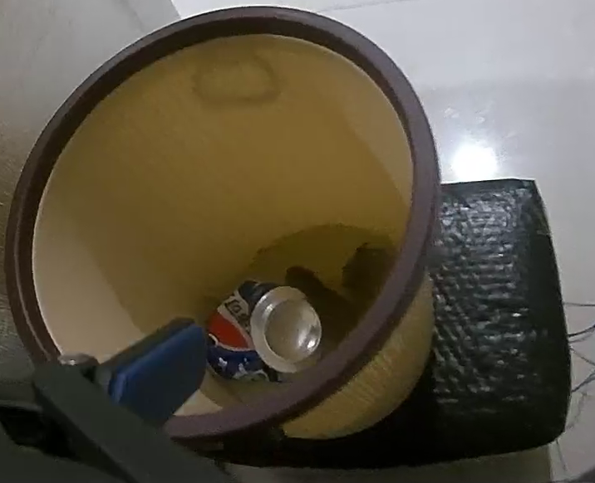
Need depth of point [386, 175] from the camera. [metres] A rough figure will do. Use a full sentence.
The distance from the camera to point [386, 175] comes out to 0.43 metres.
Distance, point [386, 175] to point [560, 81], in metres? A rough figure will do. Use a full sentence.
The real-world distance between point [386, 175] and point [560, 81] is approximately 0.60 metres.
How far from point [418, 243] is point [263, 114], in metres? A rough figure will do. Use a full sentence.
The distance separating point [263, 114] and point [418, 243] is roughly 0.20 metres.
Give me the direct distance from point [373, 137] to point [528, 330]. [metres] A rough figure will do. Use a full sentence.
Going straight from point [373, 137] to point [528, 330] covers 0.23 metres.
